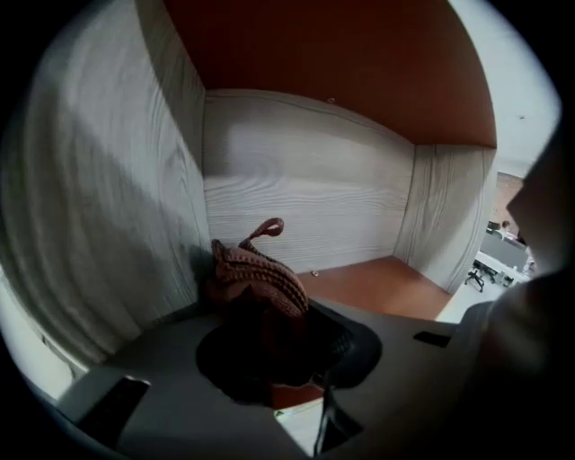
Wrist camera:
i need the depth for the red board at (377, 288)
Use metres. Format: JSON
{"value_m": 0.150}
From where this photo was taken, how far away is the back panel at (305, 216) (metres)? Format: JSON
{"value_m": 0.156}
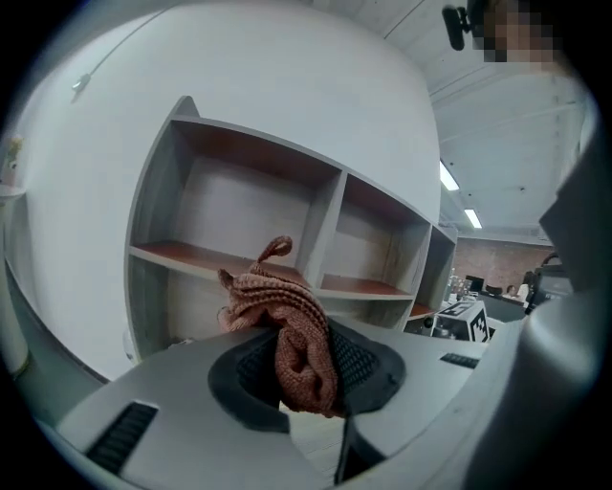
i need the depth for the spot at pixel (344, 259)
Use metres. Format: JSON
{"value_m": 0.399}
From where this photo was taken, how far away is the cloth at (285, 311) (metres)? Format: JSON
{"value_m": 0.095}
